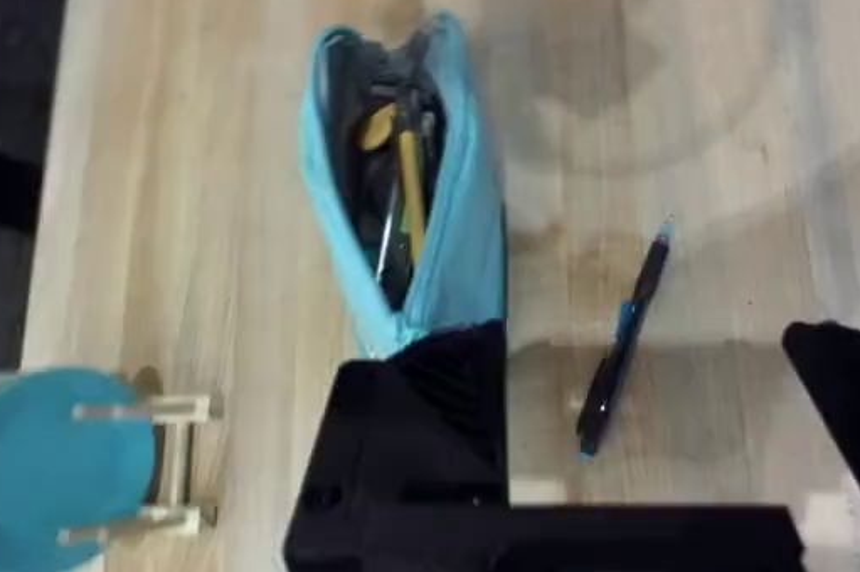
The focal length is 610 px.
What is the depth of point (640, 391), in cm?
35.0
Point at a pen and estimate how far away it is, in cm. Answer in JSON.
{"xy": [623, 345], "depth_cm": 35.1}
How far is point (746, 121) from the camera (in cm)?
36.7
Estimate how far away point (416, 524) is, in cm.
12.5
